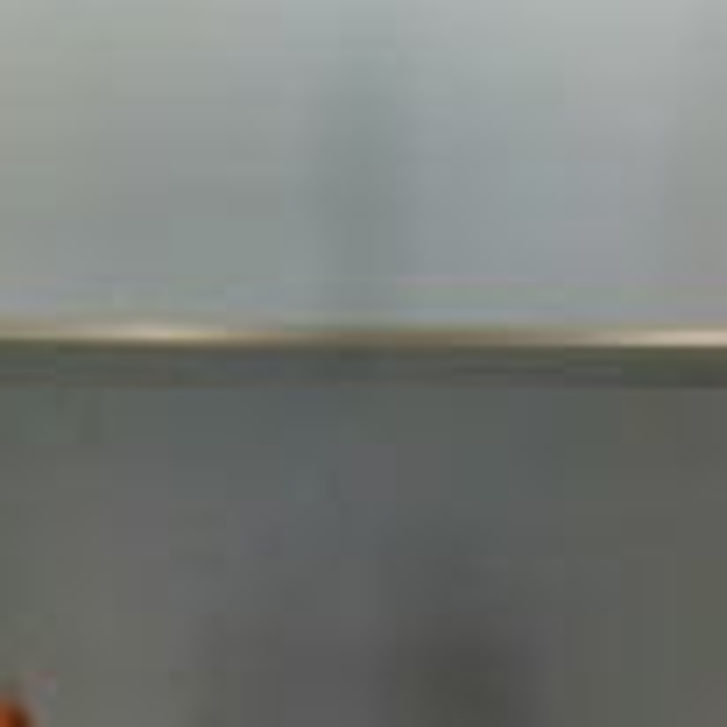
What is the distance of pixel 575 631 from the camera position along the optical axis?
0.359 metres

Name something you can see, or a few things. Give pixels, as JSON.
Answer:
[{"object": "grey table", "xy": [370, 518]}, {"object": "board", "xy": [370, 130]}]

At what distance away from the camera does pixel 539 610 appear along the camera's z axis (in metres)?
0.357

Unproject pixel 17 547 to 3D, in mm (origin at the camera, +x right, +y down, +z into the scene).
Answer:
(-113, 60, 356)

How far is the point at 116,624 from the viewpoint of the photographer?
36.4 cm

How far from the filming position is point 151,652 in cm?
36.7

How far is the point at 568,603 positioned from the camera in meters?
0.356

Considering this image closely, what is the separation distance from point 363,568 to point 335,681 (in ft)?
0.148

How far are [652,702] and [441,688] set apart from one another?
2.89 inches

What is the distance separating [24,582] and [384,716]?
130 mm

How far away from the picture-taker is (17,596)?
362mm

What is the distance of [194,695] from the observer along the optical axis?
372mm

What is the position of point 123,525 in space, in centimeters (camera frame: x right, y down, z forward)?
(-7.8, 5.3, 35.2)

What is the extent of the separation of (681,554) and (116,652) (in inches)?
7.58

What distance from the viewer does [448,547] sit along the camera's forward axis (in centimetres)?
35.0
